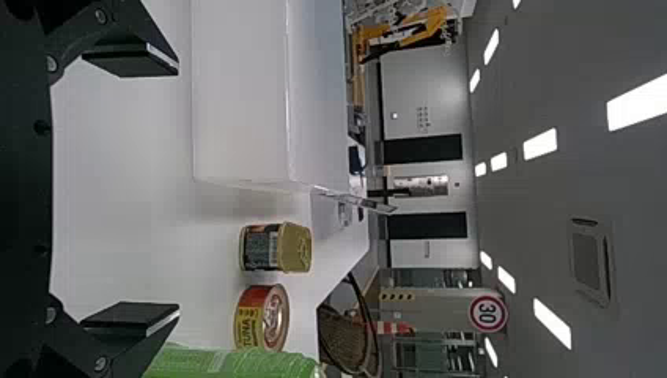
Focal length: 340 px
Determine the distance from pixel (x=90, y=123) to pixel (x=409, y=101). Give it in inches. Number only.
395.0

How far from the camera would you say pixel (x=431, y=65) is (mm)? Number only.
9589

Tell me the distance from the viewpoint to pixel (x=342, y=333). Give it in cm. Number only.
154.8

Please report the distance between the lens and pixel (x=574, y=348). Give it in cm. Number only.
393.8

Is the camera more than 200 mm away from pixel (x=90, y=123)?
yes

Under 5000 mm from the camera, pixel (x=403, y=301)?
no

